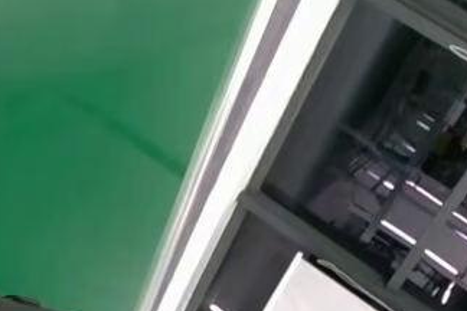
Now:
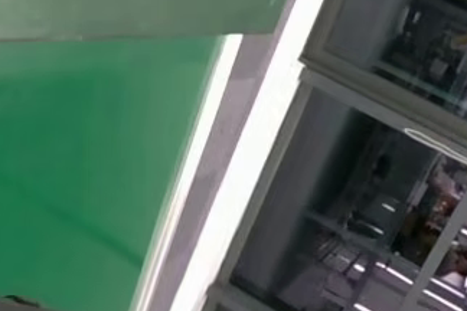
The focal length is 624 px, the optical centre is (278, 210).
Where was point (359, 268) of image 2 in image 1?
[388, 185]
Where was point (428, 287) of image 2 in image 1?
[458, 209]
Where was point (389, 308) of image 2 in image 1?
[416, 228]
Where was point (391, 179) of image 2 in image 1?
[429, 96]
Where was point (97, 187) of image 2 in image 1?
[149, 93]
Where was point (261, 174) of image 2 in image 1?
[297, 85]
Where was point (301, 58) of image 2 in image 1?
out of view
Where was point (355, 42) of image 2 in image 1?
out of view
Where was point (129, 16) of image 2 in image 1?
out of view
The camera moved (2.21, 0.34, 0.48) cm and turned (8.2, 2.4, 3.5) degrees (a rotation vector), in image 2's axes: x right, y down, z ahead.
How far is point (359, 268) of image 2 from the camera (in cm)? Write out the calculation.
In image 1: (388, 185)
Lens distortion: small
With the camera's turn undone = (388, 185) rotated by (-8.2, -2.4, -3.5) degrees = (363, 268)
Shift in x = 363 - 359 = 4 px, too small to triangulate
Depth by eye ≈ 302.9 cm
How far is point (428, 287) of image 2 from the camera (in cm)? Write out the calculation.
In image 1: (458, 209)
Lens distortion: small
With the camera's turn undone = (458, 209) rotated by (-8.2, -2.4, -3.5) degrees = (434, 288)
Shift in x = 434 - 428 = 6 px, too small to triangulate
Depth by eye ≈ 290.7 cm
